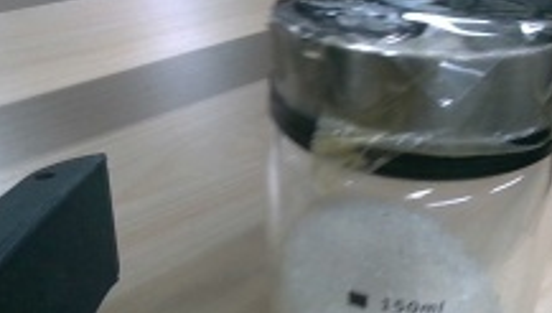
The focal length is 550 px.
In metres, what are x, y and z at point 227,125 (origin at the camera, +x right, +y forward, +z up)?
(-0.028, 0.335, 0.019)

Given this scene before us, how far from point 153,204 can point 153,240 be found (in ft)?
0.089

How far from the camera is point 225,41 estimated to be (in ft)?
1.561

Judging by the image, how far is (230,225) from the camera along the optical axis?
246mm

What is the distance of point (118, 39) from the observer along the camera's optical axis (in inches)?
19.24

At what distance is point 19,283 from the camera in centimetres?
7.1

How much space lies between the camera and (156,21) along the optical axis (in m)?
0.537

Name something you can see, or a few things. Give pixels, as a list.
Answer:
- glass jar (415, 212)
- metal lid (426, 59)

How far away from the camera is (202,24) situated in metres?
0.523

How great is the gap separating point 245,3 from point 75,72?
0.738ft

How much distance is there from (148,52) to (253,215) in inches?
9.97

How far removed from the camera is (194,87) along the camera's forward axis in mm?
387

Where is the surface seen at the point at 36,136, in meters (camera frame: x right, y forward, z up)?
(-0.140, 0.335, 0.012)

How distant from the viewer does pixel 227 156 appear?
0.301 metres
